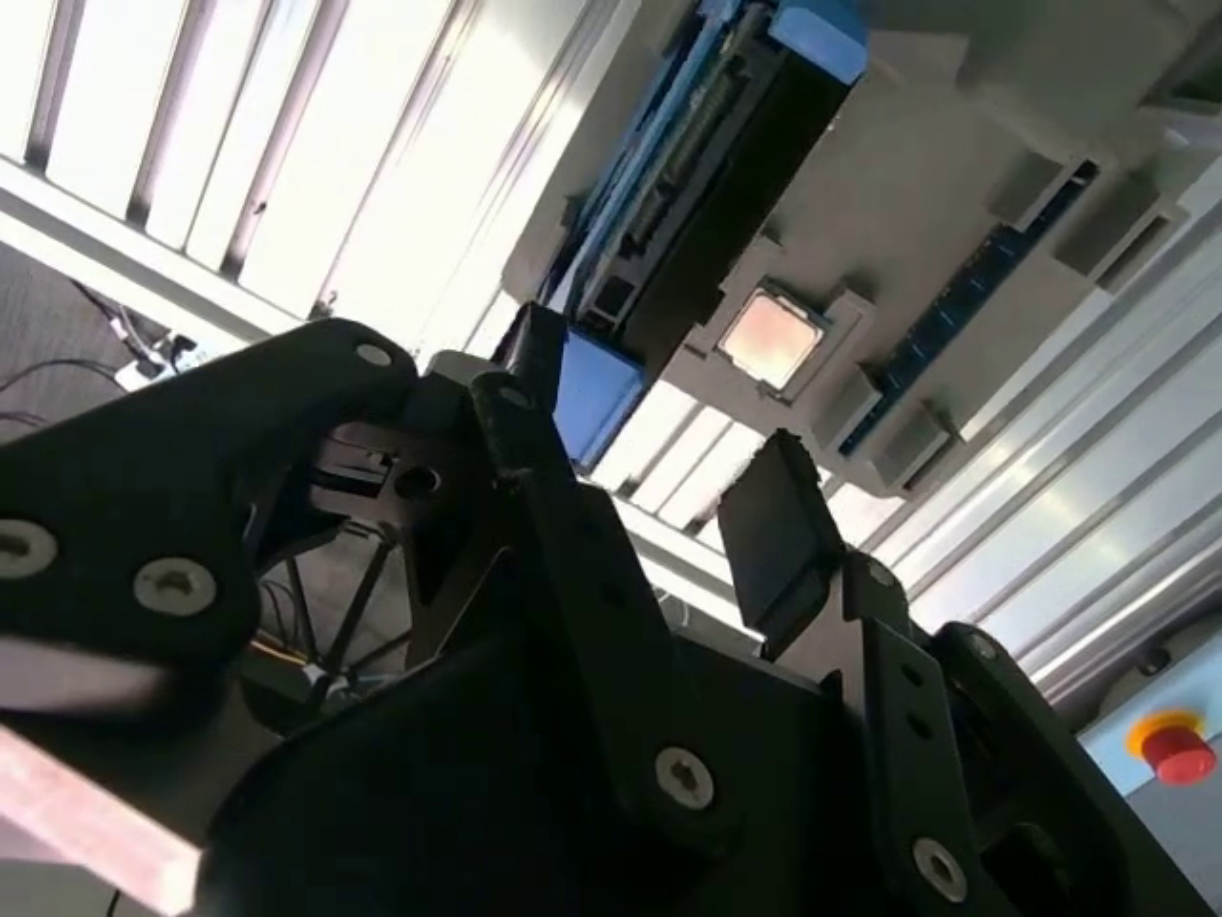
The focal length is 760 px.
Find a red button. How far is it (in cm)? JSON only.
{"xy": [1180, 759], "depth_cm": 37.0}
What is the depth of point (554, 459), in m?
0.101
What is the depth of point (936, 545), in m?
0.378
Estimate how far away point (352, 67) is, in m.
0.277
